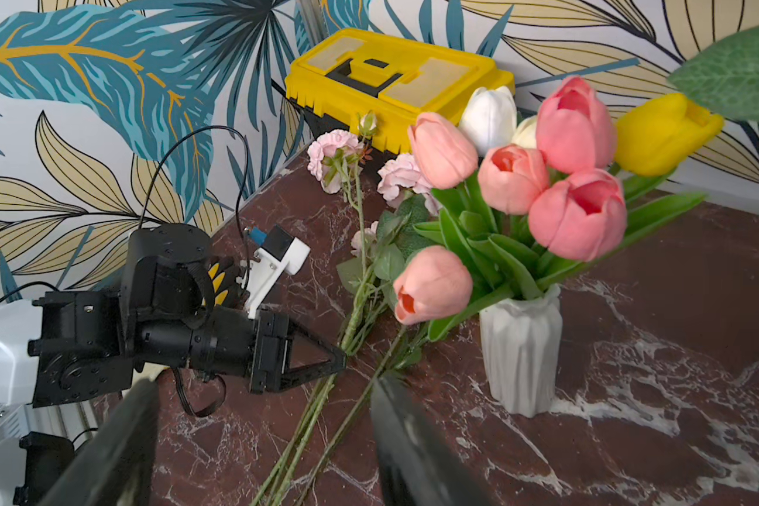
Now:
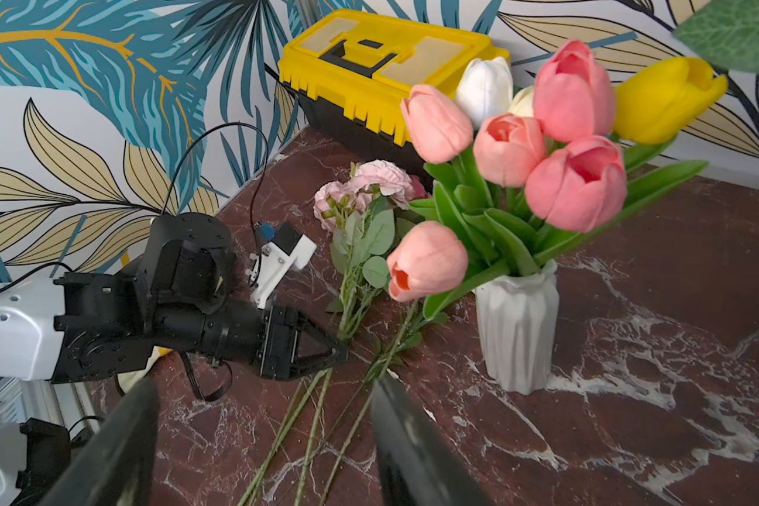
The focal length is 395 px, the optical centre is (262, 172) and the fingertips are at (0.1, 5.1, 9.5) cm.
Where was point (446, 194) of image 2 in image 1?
[451, 219]
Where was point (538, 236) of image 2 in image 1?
[541, 262]
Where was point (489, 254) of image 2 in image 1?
[493, 278]
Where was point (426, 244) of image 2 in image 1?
[432, 269]
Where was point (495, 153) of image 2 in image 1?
[500, 182]
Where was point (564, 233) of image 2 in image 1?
[566, 261]
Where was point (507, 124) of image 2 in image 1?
[510, 155]
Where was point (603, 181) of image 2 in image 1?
[604, 213]
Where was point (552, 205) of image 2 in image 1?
[554, 234]
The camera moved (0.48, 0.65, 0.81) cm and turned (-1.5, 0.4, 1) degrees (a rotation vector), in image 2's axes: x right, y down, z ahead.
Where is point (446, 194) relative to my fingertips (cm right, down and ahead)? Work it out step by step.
Match in image 1: (451, 219)
Lens distortion: small, but non-square pixels can throw off triangulation
Depth by eye ≈ 23.7 cm
Right of the camera = (x - centre x) · depth / focal length = (446 - 262) · 23.7 / 395 = 11.0 cm
Down from the camera = (y - centre y) · depth / focal length = (194 - 172) · 23.7 / 395 = 1.3 cm
From the fingertips = (right, down, depth) - fingertips = (11.0, 1.3, 23.7) - (0.1, 5.1, 9.5) = (10.9, -3.8, 14.2) cm
Between the fingers? no
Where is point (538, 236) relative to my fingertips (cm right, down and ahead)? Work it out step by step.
Match in image 1: (541, 262)
Lens distortion: small, but non-square pixels can throw off triangulation
Depth by eye ≈ 24.6 cm
Right of the camera ≈ 17.2 cm
Down from the camera ≈ 3.8 cm
From the fingertips = (right, down, depth) - fingertips = (17.2, 3.8, 24.6) - (0.1, 5.1, 9.5) = (17.1, -1.3, 15.1) cm
Between the fingers? no
